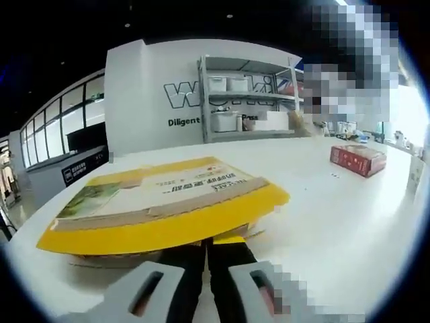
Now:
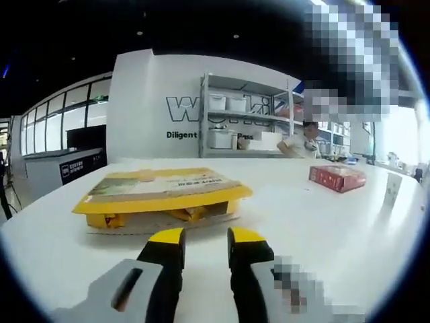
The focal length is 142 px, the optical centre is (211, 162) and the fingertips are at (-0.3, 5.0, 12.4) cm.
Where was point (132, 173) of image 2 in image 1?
[117, 176]
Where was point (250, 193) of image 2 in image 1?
[286, 199]
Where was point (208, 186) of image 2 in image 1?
[218, 189]
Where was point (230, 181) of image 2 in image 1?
[251, 178]
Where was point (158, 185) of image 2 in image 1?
[144, 193]
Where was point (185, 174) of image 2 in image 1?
[184, 169]
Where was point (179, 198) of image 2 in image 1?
[170, 221]
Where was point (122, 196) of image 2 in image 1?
[89, 220]
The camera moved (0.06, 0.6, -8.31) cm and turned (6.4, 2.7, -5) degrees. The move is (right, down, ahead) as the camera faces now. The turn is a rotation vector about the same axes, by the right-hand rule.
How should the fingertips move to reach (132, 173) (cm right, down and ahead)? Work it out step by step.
Same point in image 1: (117, 176)
Lens distortion: too large to triangulate
Depth by eye ≈ 27.4 cm
Right of the camera ≈ -17.3 cm
Down from the camera ≈ 2.4 cm
Offset = (right, down, depth) − fingertips = (-17.3, 2.4, 27.4) − (-0.3, 5.0, 12.4) = (-17.0, -2.6, 15.0) cm
Between the fingers? no
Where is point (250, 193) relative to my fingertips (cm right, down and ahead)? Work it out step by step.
Same point in image 1: (286, 199)
Lens distortion: significant, but it mostly cancels in the depth
With the camera's turn undone = (286, 199) rotated by (-6.4, -2.7, 5) degrees = (276, 222)
Parallax in y = 222 − 193 = 29 px
Pixels from centre = 222 − 162 = 60 px
Depth = (focal length × move down − pixels from centre × move ahead) ÷ parallax = (142 × 0.6 − 60 × (-8.31)) ÷ 29 = (85.2 − (-498.6)) ÷ 29 = 583.8 ÷ 29 = 20.1 cm
Right of the camera ≈ 5.7 cm
Down from the camera ≈ 4.5 cm
Offset = (right, down, depth) − fingertips = (5.7, 4.5, 20.1) − (-0.3, 5.0, 12.4) = (6.0, -0.5, 7.7) cm
Between the fingers? no
